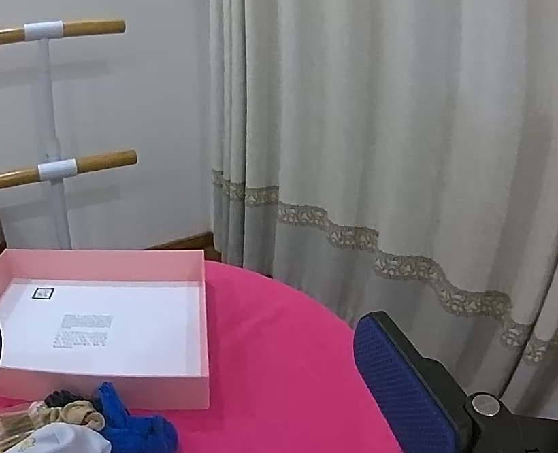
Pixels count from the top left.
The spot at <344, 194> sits 139.0 centimetres from the camera.
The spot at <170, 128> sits 194.1 centimetres from the camera.
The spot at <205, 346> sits 43.6 centimetres from the camera.
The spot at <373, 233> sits 140.5 centimetres from the camera.
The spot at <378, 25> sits 115.0 centimetres from the camera.
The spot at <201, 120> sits 203.6 centimetres from the camera.
